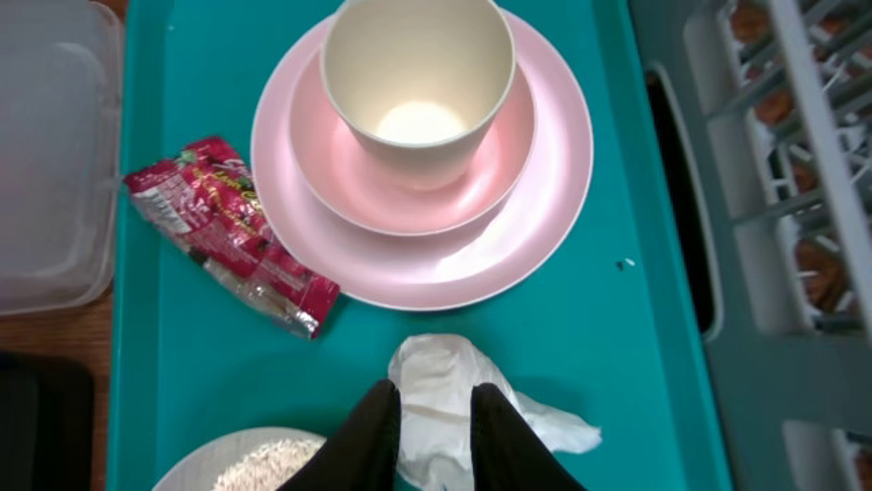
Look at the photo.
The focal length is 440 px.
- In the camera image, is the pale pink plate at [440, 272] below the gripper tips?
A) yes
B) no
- B) no
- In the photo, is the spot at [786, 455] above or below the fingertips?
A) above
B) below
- B) below
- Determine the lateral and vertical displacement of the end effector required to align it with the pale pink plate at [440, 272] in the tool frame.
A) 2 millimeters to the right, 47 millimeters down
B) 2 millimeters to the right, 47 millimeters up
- A) 2 millimeters to the right, 47 millimeters down
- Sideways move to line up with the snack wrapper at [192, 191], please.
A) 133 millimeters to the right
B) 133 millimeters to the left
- B) 133 millimeters to the left
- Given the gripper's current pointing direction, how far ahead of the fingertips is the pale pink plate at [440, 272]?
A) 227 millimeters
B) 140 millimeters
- B) 140 millimeters
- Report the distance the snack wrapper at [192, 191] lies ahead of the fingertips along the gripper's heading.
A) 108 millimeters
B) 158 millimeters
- B) 158 millimeters
